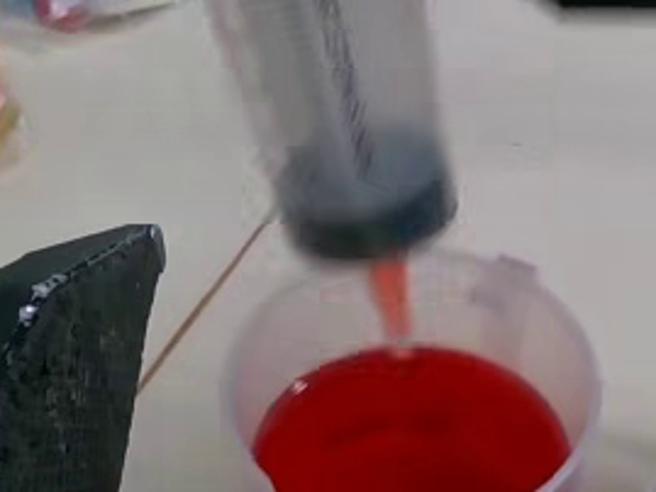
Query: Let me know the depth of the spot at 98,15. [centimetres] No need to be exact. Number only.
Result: 58
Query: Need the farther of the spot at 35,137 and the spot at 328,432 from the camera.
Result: spot at 35,137
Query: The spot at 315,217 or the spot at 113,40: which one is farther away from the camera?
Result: spot at 113,40
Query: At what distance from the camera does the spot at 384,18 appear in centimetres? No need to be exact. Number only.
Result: 16
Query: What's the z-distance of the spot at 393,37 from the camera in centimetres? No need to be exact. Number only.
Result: 16
